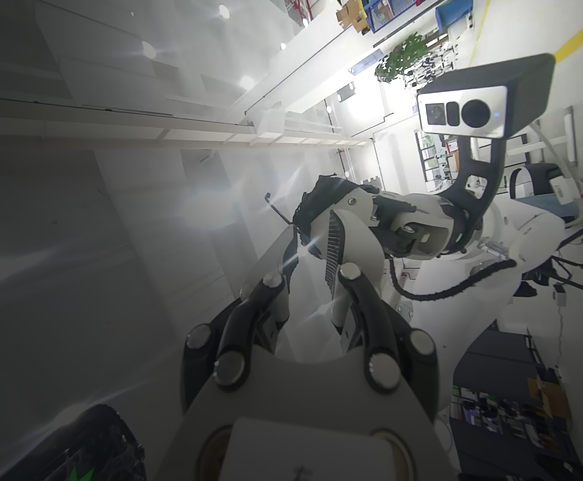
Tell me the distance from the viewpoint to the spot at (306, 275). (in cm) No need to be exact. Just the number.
518
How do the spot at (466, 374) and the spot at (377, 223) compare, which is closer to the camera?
spot at (377, 223)
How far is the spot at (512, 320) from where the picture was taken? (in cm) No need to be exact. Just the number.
430
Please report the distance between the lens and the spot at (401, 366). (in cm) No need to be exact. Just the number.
6
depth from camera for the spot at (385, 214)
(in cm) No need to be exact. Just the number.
14
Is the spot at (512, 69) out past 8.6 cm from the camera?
Yes.
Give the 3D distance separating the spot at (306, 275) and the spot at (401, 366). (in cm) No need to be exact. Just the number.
526
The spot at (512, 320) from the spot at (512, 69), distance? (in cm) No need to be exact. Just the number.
629
